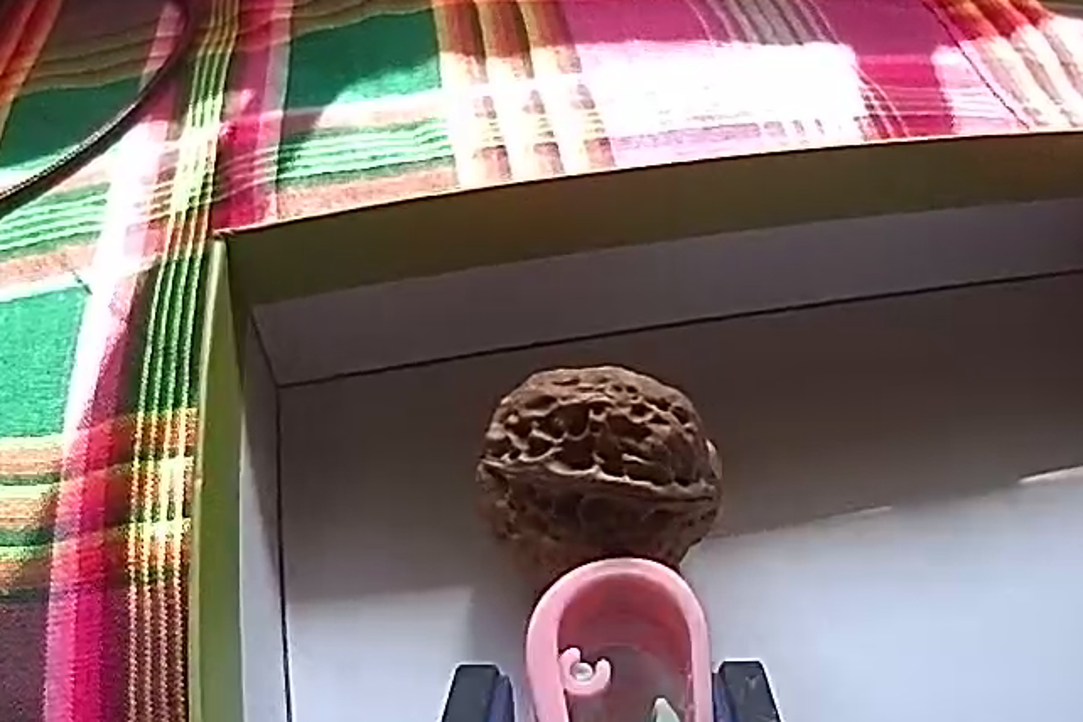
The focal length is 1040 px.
(1) Which half, top or bottom, does the white box at (943, 636) occupy after the frame is given a three-quarter turn anticlockwise?
Solution: Bottom.
(2) If y coordinates were measured upward from the bottom edge of the photo, which of the walnut at (601, 479) or the pink clip at (606, 636) would have the larger y?
Solution: The walnut.
